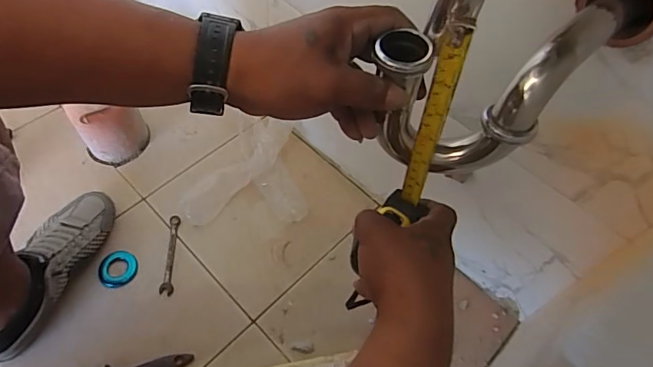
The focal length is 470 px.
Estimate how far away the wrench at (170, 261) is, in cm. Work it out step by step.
Edge pixels: (174, 214), (165, 296)
True size parallel to the image plane: about 13.6 cm
Apparent size = sqrt((174 - 165)^2 + (296 - 214)^2) = 82 px
Depth = focal length * true size / apparent size = 470 * 13.6 / 82 = 78.0 cm
